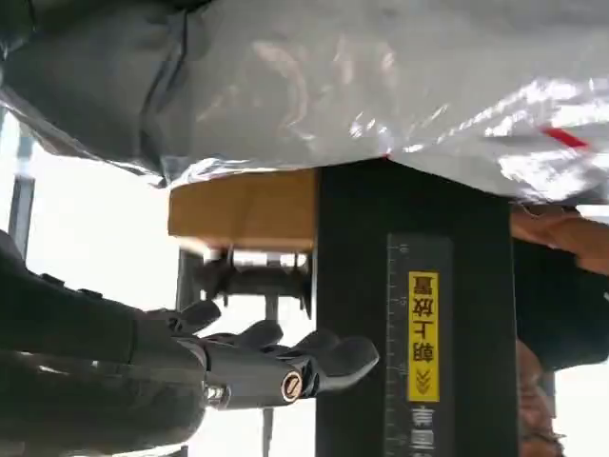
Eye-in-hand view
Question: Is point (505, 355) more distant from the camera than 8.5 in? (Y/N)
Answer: Y

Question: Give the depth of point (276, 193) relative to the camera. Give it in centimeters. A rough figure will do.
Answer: Around 48 cm

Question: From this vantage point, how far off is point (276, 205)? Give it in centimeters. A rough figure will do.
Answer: Around 48 cm

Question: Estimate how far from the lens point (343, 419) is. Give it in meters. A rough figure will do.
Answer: Around 0.32 m

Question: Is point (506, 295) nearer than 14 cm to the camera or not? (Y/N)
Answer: N

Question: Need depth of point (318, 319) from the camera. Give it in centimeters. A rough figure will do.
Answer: Around 32 cm

